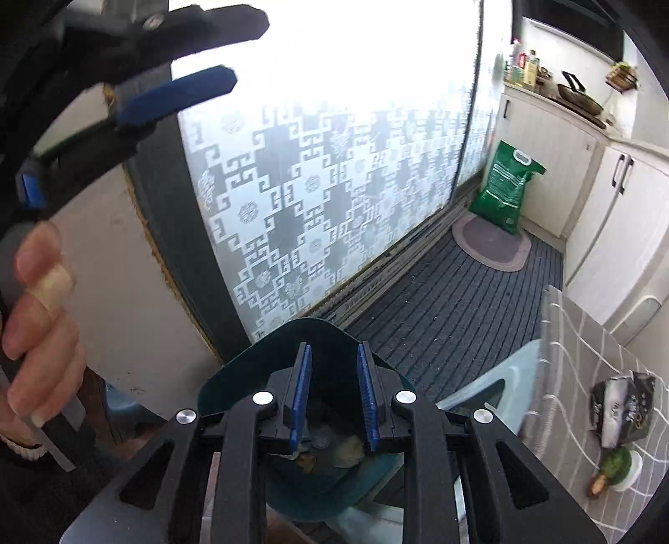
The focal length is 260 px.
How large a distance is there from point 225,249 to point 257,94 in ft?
0.628

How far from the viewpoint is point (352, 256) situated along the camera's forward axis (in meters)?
0.561

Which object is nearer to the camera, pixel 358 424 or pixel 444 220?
pixel 358 424

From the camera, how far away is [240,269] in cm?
33.9

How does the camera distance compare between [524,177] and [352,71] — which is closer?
[352,71]

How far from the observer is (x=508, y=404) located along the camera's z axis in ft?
0.554

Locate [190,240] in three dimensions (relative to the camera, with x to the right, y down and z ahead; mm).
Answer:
(-154, -45, 242)

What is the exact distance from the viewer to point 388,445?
0.066 meters

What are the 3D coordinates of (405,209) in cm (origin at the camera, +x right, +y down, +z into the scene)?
(18.7, -19.3, 63.9)

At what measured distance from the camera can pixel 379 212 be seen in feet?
1.786

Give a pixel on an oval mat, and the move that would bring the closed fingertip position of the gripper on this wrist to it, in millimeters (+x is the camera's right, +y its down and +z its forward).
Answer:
(491,242), offset (701, -213, 849)

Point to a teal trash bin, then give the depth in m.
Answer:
(250, 368), 0.329 m

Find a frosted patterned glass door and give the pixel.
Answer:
(326, 167)

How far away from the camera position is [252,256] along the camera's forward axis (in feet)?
1.128

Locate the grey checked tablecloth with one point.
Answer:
(586, 356)

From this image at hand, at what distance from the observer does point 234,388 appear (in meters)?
0.316

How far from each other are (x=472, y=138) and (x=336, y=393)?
1136mm

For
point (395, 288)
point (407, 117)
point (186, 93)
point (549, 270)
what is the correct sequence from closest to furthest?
point (186, 93) < point (407, 117) < point (395, 288) < point (549, 270)

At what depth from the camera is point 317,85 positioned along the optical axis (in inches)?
10.04

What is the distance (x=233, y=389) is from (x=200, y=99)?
0.336 m

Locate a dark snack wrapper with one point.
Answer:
(623,411)

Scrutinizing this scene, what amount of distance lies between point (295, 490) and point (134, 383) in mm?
368
